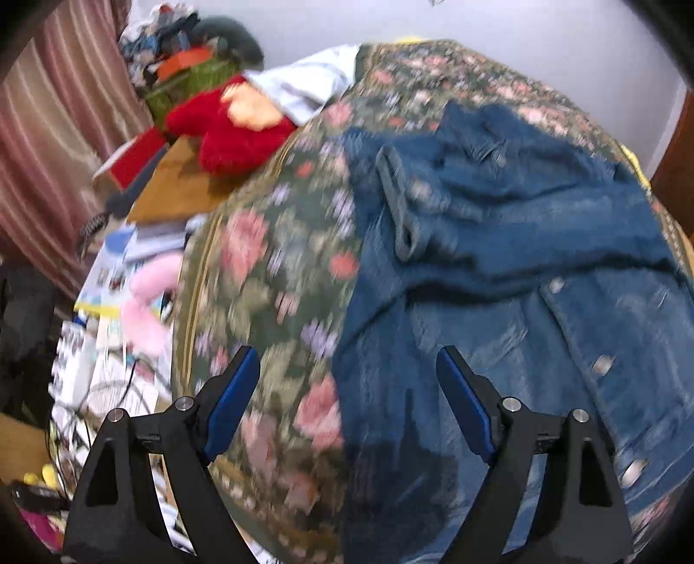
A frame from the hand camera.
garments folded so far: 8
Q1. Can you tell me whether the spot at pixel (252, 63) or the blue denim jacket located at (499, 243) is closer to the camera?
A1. The blue denim jacket located at (499, 243)

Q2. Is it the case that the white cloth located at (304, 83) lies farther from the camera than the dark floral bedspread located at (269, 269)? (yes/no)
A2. Yes

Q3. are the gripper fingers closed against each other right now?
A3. No, there's a wide gap between them.

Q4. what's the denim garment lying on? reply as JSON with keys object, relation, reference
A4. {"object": "denim garment", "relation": "on", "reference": "floral cover"}

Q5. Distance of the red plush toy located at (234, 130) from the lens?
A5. ~357 mm

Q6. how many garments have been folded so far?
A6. 8 garments

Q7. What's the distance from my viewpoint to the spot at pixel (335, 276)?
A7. ~207 mm

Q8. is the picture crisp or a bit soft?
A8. It's a bit soft, with fine detail smeared.

